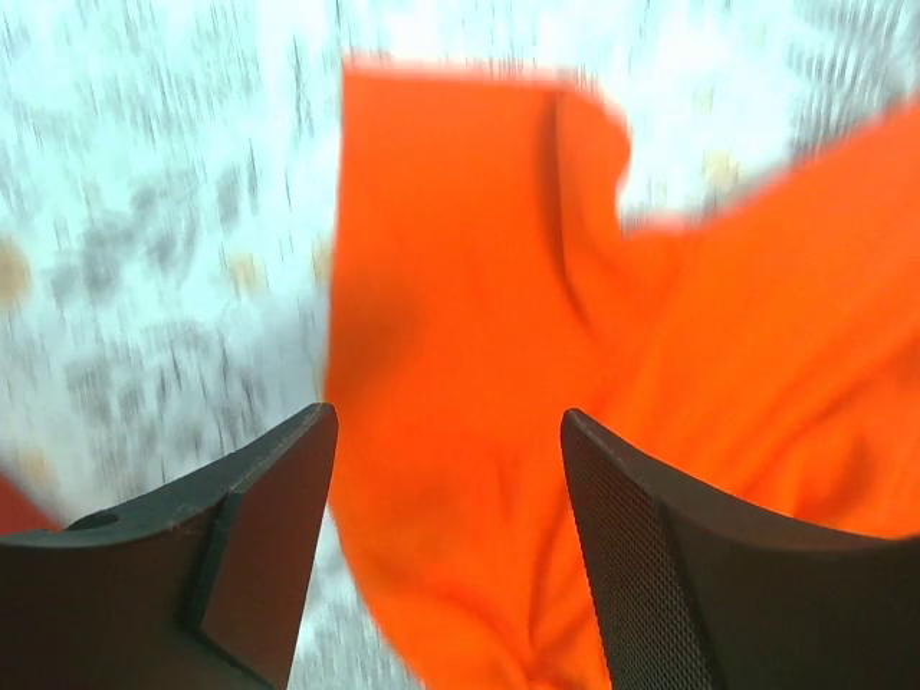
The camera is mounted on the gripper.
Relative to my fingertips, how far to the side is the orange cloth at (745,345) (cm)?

right 13.0

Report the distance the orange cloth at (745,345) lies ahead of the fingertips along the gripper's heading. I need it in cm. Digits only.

7.7

